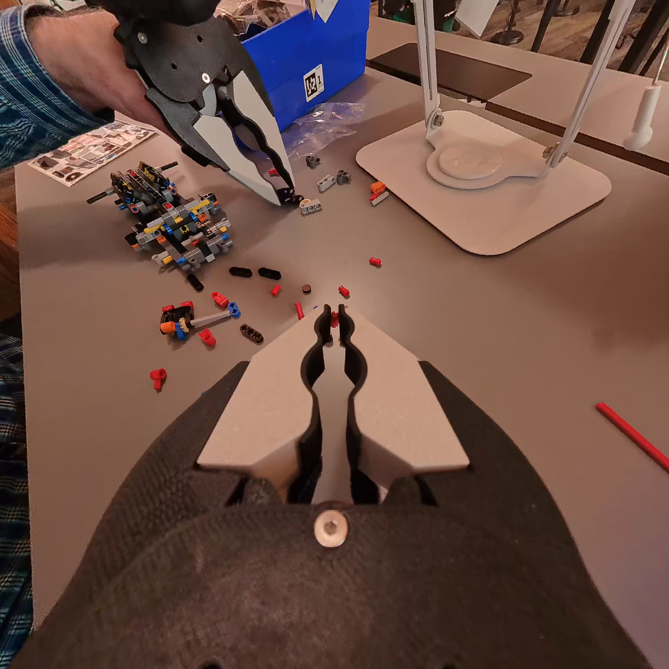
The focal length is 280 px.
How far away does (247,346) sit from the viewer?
22.8 centimetres

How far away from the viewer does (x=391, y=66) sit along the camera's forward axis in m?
0.472

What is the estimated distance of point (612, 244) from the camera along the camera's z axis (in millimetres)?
233

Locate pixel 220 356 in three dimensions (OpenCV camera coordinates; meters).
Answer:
(-0.092, 0.018, 0.227)

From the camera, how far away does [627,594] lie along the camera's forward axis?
13.1cm

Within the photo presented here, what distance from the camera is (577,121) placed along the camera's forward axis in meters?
0.229

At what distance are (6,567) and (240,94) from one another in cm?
41.8

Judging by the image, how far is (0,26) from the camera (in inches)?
8.31

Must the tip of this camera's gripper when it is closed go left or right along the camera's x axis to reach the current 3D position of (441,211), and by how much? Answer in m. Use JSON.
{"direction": "right", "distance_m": 0.104}

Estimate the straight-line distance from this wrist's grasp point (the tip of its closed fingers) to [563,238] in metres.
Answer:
0.228

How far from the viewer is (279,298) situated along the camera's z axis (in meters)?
0.249

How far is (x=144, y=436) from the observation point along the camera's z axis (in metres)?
0.200

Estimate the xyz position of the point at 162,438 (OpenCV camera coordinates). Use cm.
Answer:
(-4.2, 2.6, 6.9)

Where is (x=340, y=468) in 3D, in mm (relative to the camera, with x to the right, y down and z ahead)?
(4, 83, 174)

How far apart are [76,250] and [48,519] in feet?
0.924

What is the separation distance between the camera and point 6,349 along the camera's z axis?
33.6cm

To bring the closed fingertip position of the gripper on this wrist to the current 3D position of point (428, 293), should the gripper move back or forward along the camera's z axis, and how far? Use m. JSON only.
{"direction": "forward", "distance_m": 0.080}

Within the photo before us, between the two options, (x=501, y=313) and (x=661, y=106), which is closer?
(x=501, y=313)

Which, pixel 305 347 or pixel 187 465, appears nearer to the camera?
pixel 187 465

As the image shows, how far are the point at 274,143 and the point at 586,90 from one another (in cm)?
25.1

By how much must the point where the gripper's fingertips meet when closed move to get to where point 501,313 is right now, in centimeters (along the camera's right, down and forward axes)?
(12.7, -0.1, 6.2)

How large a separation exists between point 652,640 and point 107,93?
483 mm

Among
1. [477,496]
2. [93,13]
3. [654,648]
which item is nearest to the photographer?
[477,496]

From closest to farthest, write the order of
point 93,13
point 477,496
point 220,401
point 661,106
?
point 477,496
point 220,401
point 93,13
point 661,106

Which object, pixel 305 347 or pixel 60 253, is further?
pixel 60 253

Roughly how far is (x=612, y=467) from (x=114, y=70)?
1.429ft

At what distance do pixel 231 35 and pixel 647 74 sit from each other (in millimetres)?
2850
